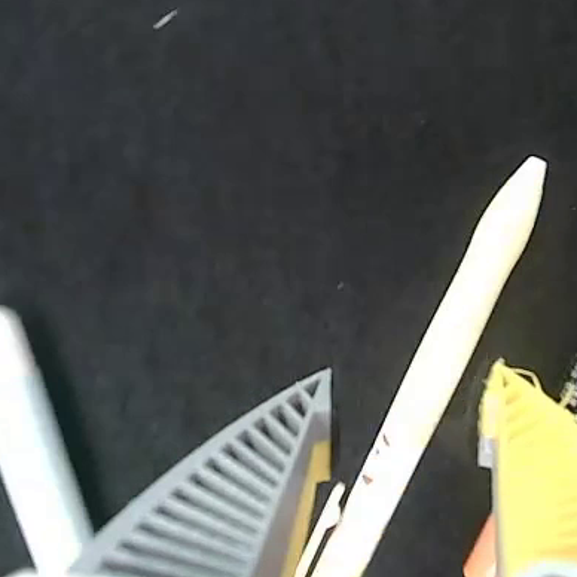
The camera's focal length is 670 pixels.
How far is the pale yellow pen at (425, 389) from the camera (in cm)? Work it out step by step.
Physical size ≈ 1.1 cm
Endpoints: (403, 378), (450, 401)
Size in the image = √((450 − 403)² + (401 − 378)²) = 52 px
Distance = focal length × physical size ÷ size in the image = 670 × 1.1 ÷ 52 = 14.2 cm
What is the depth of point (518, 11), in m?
0.14
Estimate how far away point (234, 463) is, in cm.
9.8
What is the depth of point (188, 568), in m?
0.08
